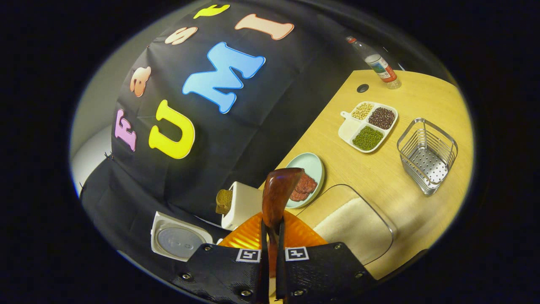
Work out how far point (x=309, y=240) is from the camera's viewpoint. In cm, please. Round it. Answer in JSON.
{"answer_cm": 8}
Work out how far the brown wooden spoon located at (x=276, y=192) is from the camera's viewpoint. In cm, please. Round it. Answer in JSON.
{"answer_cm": 9}
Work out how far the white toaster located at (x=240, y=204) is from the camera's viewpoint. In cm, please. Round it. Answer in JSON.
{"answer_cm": 42}
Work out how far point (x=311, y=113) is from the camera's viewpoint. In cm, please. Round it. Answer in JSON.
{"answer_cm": 59}
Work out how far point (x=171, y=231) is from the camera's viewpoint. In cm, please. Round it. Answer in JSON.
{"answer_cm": 30}
